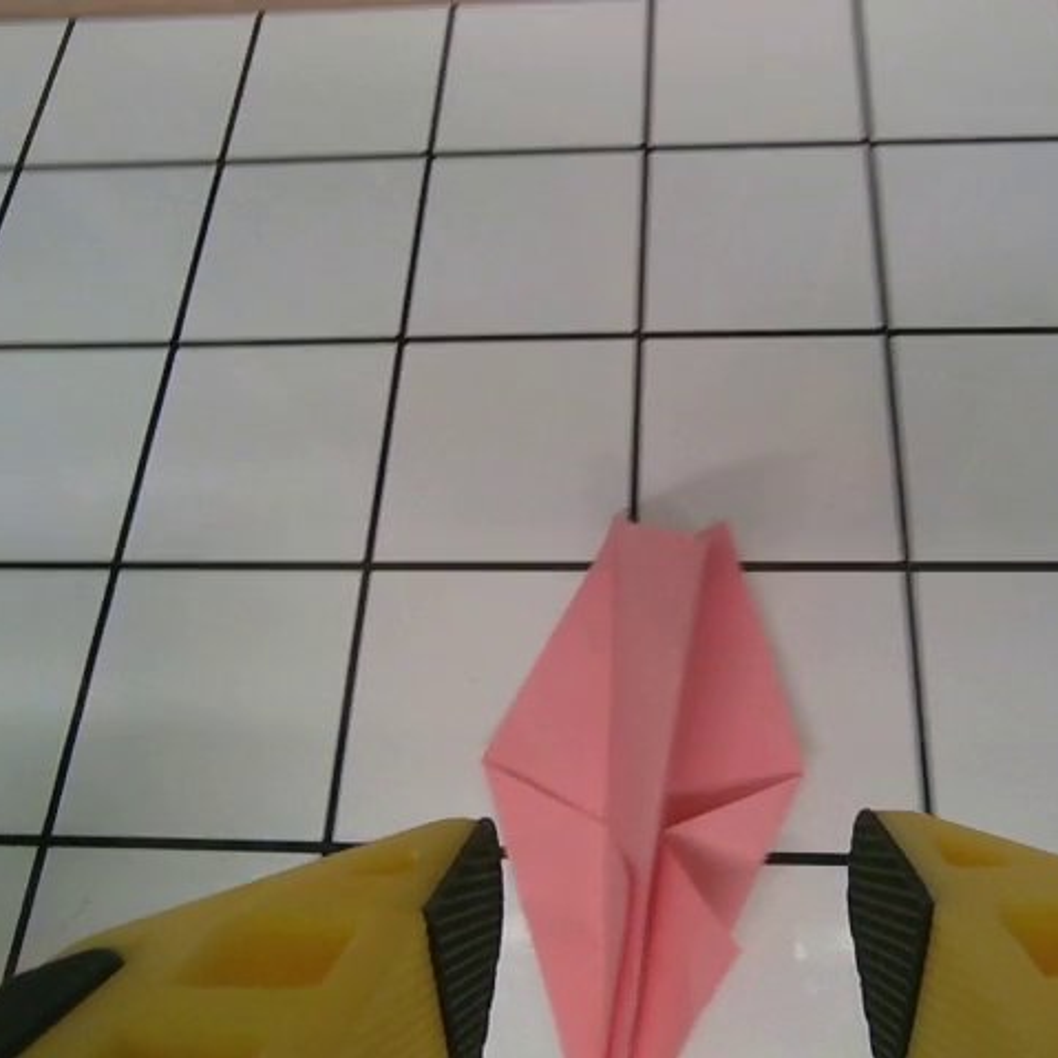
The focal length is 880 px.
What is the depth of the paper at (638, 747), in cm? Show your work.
Physical span: about 14.8 cm
Edges: (591, 567), (706, 1003)
Span in pixels = sqrt((706 - 591)^2 + (1003 - 567)^2) = 451 px
Distance = focal length * physical span / span in pixels = 880 * 14.8 / 451 = 28.9 cm
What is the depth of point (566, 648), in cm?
31.0
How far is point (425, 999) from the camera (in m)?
0.076
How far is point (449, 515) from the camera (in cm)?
33.1
